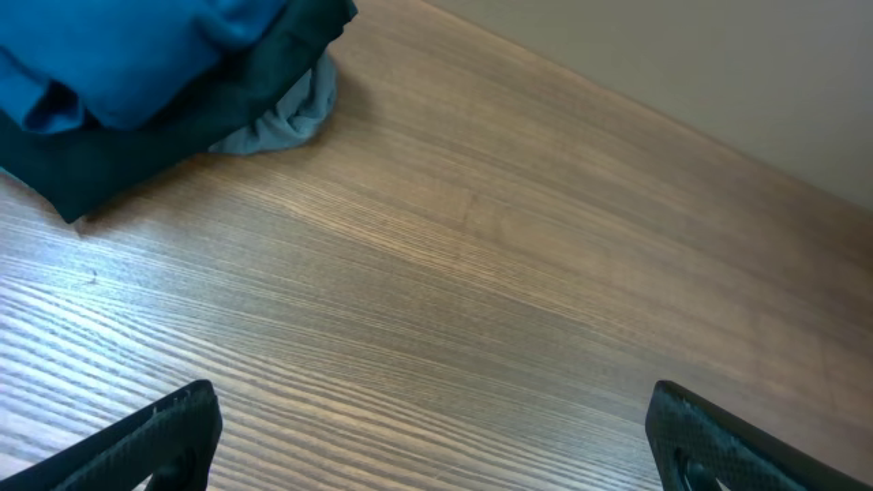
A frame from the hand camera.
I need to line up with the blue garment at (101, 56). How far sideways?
Left by 0.195 m.
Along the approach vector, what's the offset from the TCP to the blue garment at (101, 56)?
0.206 m.
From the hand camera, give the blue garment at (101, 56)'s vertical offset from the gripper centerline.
Up by 0.059 m.
